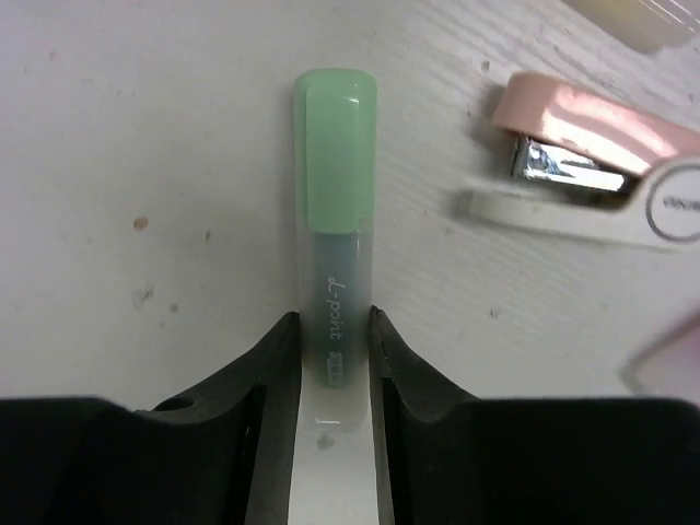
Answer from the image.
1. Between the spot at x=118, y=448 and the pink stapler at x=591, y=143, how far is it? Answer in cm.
about 12.5 centimeters
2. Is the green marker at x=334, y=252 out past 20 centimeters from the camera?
nope
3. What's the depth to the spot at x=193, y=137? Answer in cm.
about 14.2 centimeters
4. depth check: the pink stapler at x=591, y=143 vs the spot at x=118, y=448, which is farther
the pink stapler at x=591, y=143
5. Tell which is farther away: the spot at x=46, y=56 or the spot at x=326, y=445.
the spot at x=326, y=445
